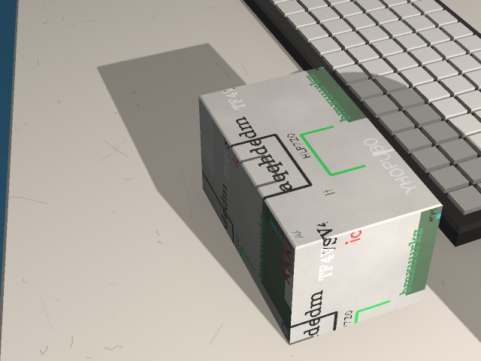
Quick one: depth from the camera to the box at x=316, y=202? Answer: 378 millimetres
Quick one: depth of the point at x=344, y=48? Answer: 573 millimetres
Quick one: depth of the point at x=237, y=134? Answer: 416 millimetres
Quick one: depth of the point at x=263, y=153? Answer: 405 millimetres
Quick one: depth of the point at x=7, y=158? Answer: 1889 millimetres
